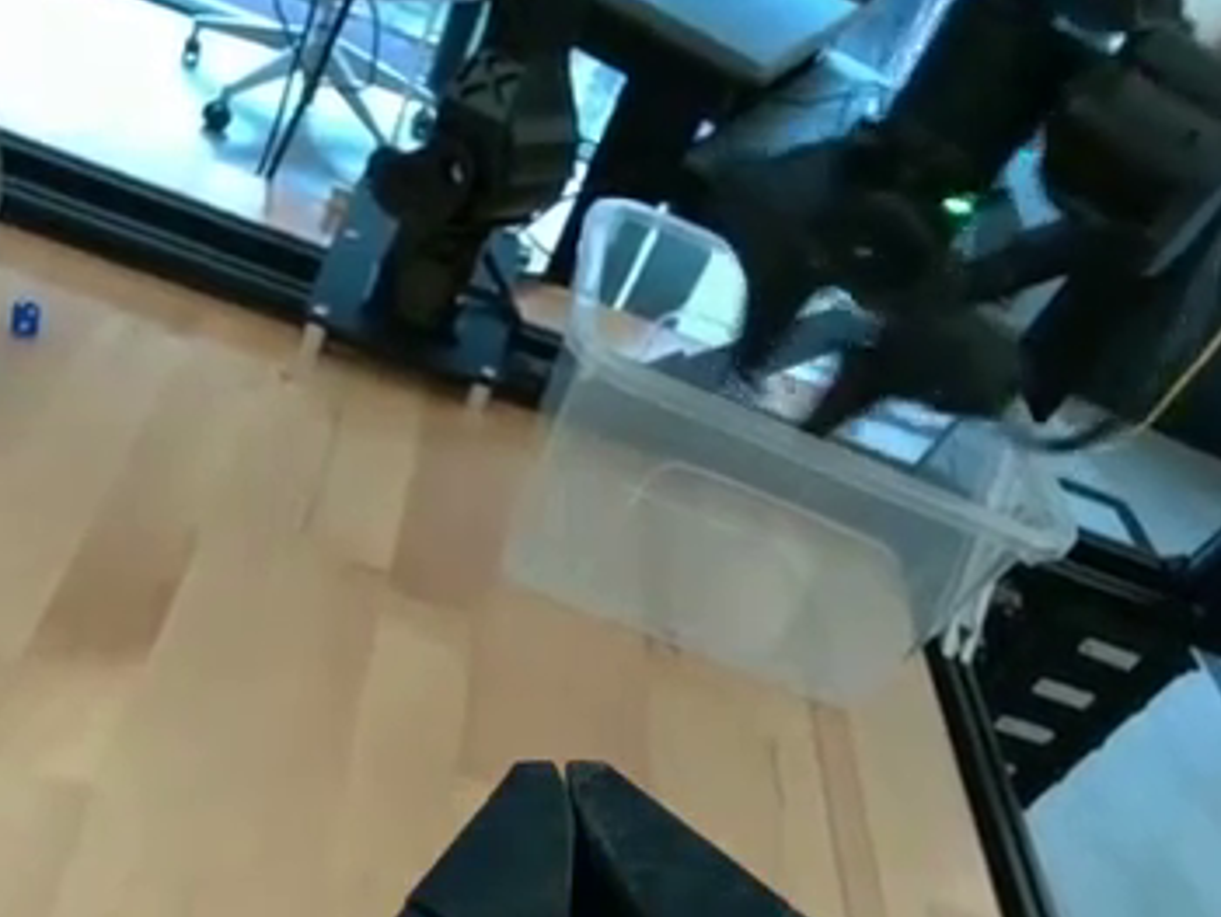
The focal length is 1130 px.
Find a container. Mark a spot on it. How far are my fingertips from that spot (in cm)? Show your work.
Where the fingertips would meet: at (548, 814), depth: about 11.0 cm
Container: at (786, 549), depth: about 54.2 cm
Forward = object depth - fingertip depth = 54.2 - 11.0 = 43.2 cm
Right of the fingertips: about 15.4 cm
Down from the fingertips: about -5.2 cm
Distance = sqrt(forward^2 + right^2 + down^2) = sqrt(43.2^2 + 15.4^2 + (-5.2)^2) = 46.2 cm
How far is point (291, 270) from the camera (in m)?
0.737
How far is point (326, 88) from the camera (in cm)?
314.1
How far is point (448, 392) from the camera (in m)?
0.708
